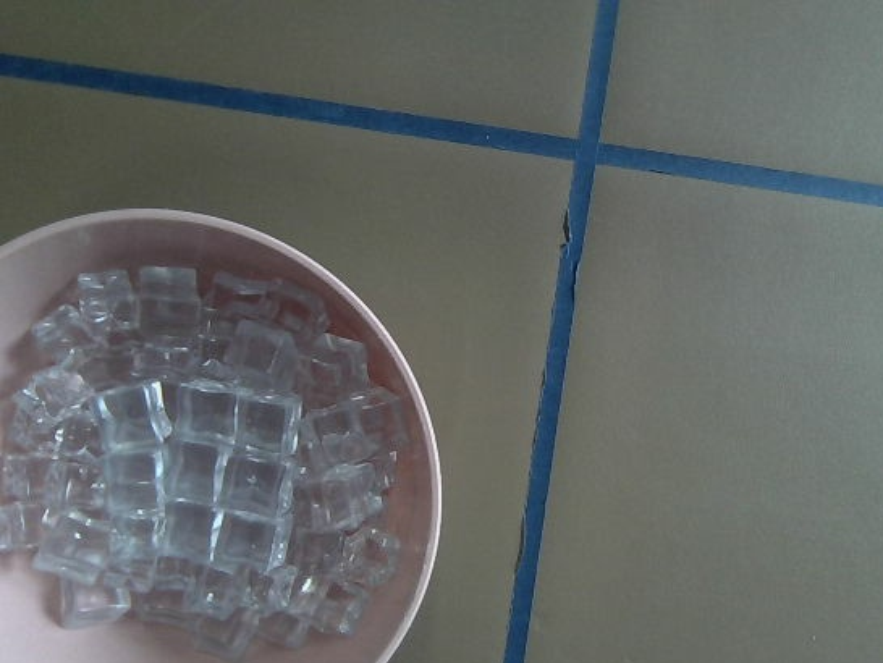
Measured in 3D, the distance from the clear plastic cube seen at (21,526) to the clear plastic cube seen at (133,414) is 68 mm.
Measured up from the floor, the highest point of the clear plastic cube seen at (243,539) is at 58 mm.
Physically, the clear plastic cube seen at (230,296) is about 26 mm in length.
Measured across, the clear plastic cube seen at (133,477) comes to 24 mm.
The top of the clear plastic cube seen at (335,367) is 56 mm above the floor.
